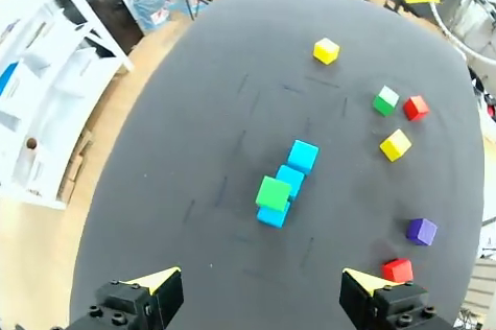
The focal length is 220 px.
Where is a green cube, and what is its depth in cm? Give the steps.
Location: (275, 191)
Opposite edges: (259, 189), (287, 199)
Span in the image = sqrt((287 - 259)^2 + (199 - 189)^2) = 30 px
Actual span: about 3.1 cm
Distance = focal length * actual span / span in the image = 220 * 3.1 / 30 = 22.7 cm
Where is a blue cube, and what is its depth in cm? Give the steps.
Location: (303, 156)
Opposite edges: (290, 152), (314, 161)
Span in the image = sqrt((314 - 290)^2 + (161 - 152)^2) = 26 px
Actual span: about 3.2 cm
Distance = focal length * actual span / span in the image = 220 * 3.2 / 26 = 27.1 cm
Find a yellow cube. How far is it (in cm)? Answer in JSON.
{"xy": [395, 145], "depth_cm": 25.7}
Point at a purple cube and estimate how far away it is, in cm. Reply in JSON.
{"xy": [421, 233], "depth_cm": 23.1}
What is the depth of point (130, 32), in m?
1.138
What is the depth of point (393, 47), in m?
0.328
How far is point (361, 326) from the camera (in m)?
0.075
